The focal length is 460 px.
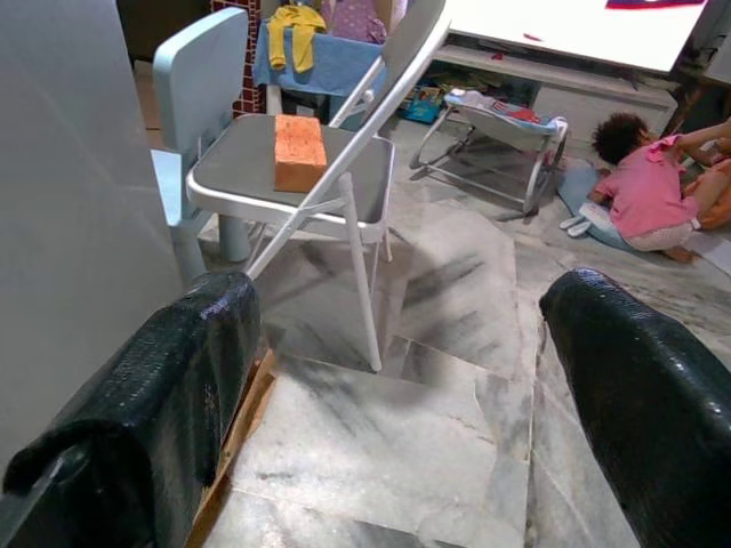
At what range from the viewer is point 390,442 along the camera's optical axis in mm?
957

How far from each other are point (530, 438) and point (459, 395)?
0.172 meters

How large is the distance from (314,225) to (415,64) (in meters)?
0.330

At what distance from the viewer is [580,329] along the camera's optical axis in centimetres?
8.6

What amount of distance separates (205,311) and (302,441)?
3.065ft

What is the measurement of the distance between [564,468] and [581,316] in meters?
1.031

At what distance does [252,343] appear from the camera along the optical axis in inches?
3.73

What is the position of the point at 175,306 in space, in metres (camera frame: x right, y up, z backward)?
(-0.031, -0.006, -0.075)

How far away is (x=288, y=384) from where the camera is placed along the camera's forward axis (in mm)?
1036

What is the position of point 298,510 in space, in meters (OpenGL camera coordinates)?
(-0.119, -0.443, -0.842)

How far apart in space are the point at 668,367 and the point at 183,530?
0.246 feet

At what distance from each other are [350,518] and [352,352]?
378mm

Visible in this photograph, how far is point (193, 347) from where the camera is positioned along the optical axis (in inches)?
2.73

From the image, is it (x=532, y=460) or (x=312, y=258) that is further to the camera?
(x=312, y=258)

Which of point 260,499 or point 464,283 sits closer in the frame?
point 260,499

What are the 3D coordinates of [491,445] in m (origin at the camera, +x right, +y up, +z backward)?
(0.269, -0.375, -0.974)

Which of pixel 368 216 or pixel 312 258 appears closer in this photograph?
pixel 368 216

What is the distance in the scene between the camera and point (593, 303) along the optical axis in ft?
0.278

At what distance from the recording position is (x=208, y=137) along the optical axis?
3.115 feet

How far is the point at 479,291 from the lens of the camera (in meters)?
1.336

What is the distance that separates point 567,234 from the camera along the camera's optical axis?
1619mm
